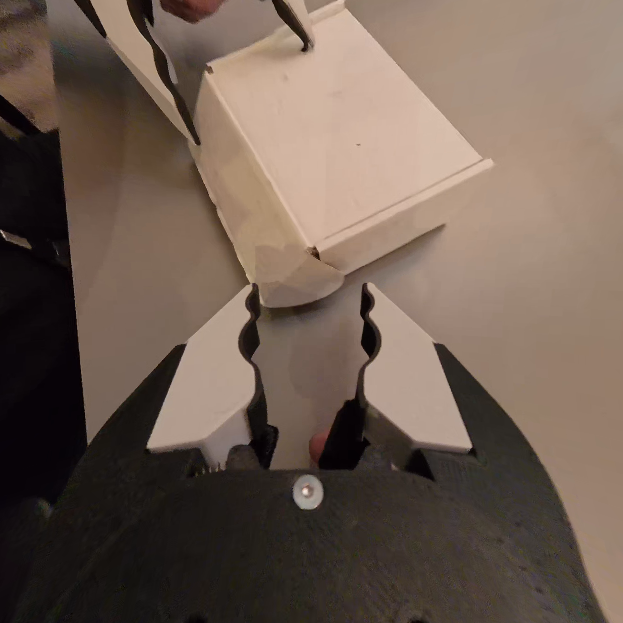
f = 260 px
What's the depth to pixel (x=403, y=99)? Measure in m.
The camera is 0.154 m from pixel (x=403, y=99).
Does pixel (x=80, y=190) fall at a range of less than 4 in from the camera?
No.
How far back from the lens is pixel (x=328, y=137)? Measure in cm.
Around 15.0 cm.
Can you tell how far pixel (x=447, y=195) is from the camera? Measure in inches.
That's 5.7 in.
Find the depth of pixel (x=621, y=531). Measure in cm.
About 13.6 cm.
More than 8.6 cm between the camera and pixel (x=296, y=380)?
Yes.
